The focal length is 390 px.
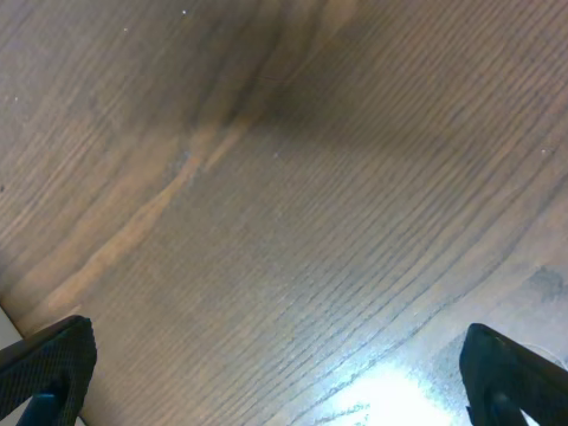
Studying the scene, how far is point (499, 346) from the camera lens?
0.257 ft

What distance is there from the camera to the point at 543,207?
0.216 metres

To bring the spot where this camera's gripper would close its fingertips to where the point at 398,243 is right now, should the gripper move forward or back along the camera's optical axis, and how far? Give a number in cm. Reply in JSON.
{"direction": "forward", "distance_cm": 13.7}

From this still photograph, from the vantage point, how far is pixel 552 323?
0.216 meters

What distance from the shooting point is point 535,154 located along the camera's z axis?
216mm

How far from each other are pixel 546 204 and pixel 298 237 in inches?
5.53

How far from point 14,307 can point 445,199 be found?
32.0 cm

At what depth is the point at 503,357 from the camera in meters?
0.077

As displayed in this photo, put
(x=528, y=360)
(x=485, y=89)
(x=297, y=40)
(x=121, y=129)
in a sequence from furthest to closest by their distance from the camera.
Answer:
(x=121, y=129), (x=297, y=40), (x=485, y=89), (x=528, y=360)

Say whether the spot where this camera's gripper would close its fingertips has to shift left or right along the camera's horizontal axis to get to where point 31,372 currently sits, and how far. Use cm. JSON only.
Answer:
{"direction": "left", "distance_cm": 4.7}

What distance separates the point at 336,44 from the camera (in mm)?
237

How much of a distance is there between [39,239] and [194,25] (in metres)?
0.195

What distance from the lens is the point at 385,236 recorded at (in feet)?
0.765

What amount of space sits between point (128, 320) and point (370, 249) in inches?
6.92

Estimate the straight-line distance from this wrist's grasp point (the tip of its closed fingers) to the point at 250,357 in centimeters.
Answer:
16.9

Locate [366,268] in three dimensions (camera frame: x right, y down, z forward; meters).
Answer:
(0.050, 0.033, 0.236)

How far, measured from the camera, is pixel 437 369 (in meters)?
0.229

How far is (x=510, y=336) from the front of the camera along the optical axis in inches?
8.67

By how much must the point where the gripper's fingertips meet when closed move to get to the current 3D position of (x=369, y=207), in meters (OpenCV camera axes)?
(0.055, -0.038, 0.140)

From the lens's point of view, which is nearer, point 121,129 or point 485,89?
point 485,89

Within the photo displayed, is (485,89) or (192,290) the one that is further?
(192,290)

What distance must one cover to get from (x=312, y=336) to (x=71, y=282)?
0.595ft

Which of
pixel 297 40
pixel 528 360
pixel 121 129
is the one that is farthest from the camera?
pixel 121 129

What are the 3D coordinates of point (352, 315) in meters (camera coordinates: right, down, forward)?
(0.042, 0.063, 0.238)

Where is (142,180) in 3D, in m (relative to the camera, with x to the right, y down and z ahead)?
(-0.099, -0.023, 0.266)

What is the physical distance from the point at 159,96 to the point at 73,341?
209mm

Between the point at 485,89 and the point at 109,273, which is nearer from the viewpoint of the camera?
the point at 485,89
